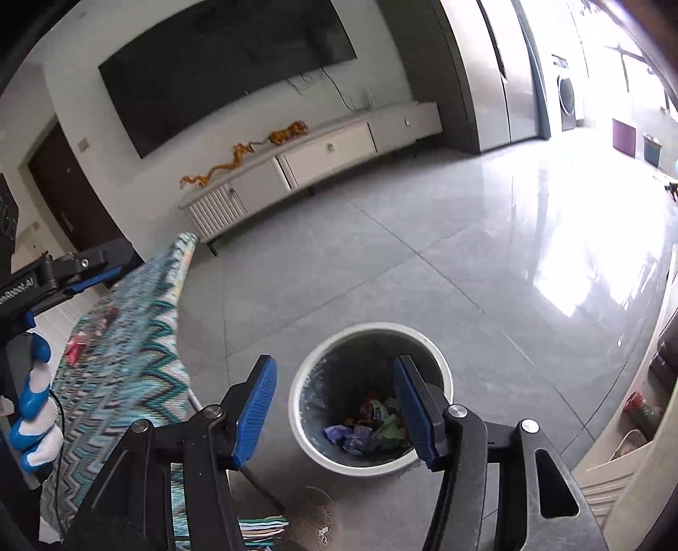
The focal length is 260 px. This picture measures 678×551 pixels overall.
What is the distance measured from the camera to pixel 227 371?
838 mm

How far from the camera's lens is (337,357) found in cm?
45.9

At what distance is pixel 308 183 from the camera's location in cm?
149.3

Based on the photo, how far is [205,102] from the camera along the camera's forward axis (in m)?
1.13

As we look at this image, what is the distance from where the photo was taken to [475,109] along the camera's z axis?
1.16m

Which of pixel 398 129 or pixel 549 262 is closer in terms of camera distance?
pixel 549 262

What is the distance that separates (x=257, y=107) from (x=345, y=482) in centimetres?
191.2

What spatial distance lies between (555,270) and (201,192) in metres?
1.73

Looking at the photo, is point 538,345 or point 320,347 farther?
point 538,345

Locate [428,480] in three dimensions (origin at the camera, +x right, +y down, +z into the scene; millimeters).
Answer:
(199, 394, 428)

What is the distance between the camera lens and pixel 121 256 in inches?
5.13

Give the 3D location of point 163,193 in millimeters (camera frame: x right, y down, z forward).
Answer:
(-1167, -692, 1401)

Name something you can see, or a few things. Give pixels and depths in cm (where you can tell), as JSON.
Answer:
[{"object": "purple wrapper", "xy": [350, 437], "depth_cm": 43.1}, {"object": "bin", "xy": [437, 360], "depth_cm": 35.5}, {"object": "blanket", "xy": [140, 352], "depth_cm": 25.4}, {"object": "red scrap", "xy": [76, 349]}]

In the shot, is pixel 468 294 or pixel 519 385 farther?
pixel 468 294

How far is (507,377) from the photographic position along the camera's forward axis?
514 mm

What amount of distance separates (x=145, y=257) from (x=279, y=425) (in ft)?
5.78

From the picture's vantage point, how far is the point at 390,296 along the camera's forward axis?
829 millimetres

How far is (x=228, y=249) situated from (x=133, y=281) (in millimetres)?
1109
